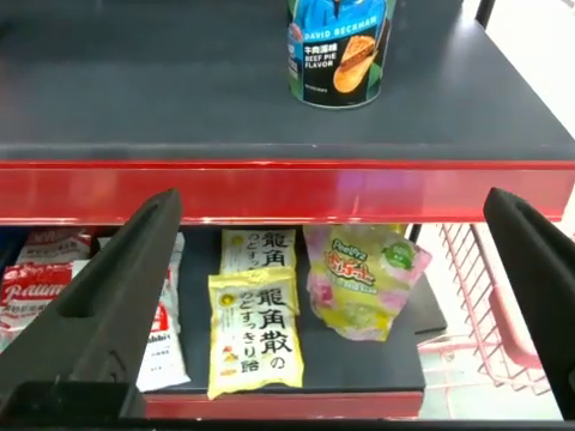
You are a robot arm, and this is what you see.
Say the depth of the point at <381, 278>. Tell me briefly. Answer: 51.0 centimetres from the camera.
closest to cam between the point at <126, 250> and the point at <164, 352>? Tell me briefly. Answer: The point at <126, 250>, I think.
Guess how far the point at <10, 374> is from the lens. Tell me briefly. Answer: 6.7 centimetres from the camera.
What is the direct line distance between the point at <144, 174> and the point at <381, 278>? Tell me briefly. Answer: 35.2 centimetres
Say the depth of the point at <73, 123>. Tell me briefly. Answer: Around 27.2 centimetres.
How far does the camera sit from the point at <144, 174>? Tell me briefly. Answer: Approximately 25.1 centimetres.
